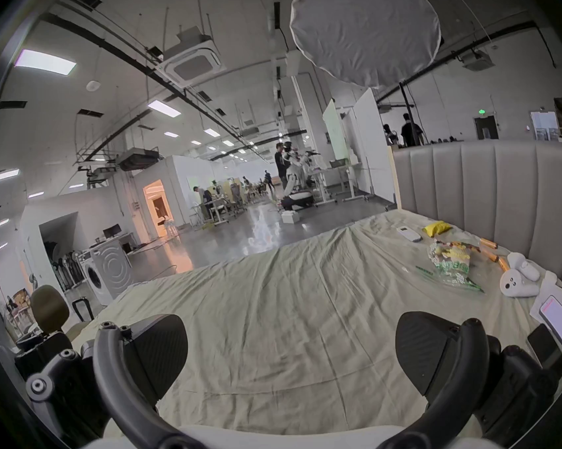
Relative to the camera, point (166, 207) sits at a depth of 6.8 m.
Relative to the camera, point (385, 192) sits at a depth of 2.6 m.
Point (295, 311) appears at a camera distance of 0.5 m.
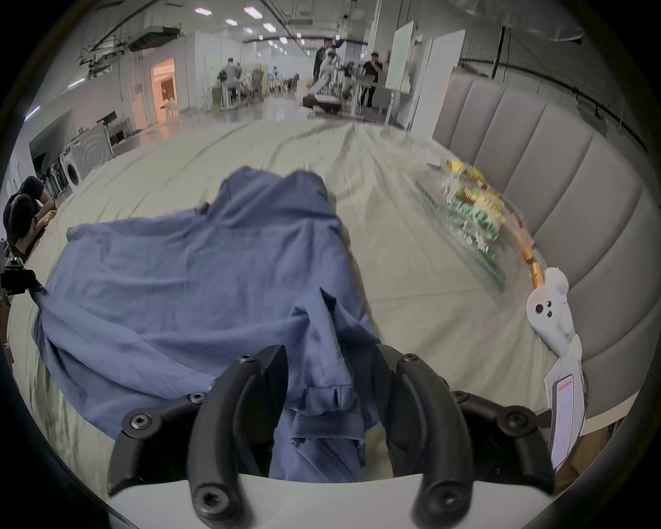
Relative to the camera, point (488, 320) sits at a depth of 0.2 m.
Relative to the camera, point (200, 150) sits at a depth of 0.4 m.
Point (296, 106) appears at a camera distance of 3.3 m.
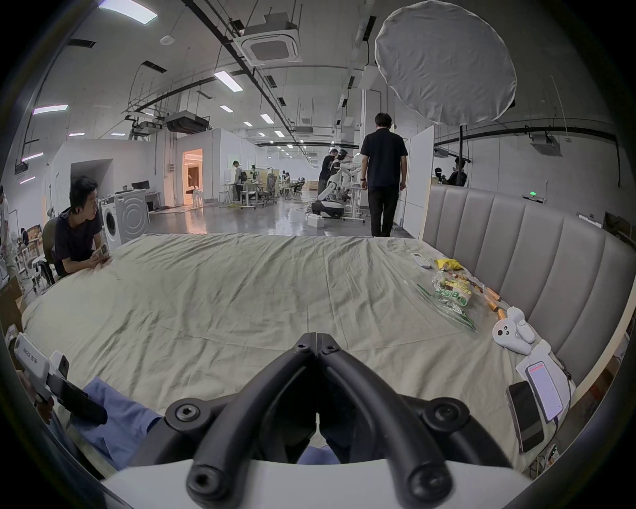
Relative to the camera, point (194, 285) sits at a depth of 0.5 m.
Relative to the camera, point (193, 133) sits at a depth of 5.3 m.
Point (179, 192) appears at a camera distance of 5.9 m.
